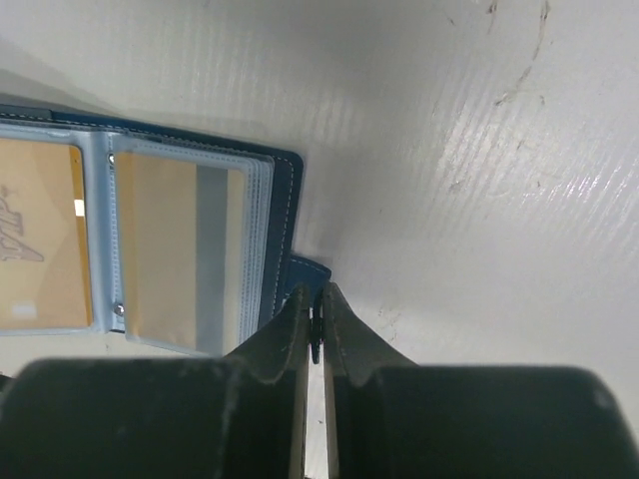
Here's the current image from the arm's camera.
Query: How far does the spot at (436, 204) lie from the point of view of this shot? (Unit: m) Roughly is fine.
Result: about 0.16 m
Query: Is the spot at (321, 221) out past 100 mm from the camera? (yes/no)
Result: yes
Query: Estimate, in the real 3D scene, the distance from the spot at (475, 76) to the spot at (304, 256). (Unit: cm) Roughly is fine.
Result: about 9 cm
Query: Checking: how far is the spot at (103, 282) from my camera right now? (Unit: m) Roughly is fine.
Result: about 0.18 m
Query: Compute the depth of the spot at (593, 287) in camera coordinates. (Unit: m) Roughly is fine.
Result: about 0.16 m
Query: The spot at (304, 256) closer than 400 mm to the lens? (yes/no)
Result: yes
